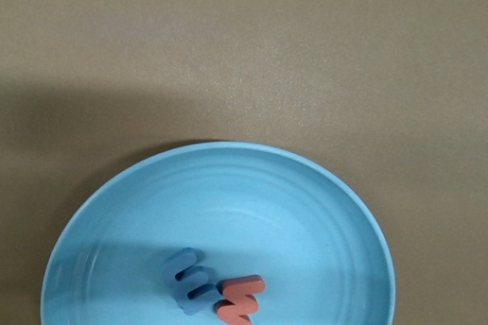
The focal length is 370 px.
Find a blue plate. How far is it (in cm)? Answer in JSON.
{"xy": [264, 213], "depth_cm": 20.8}
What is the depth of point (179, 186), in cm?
19.9
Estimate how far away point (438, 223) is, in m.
0.222
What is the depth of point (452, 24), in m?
0.194
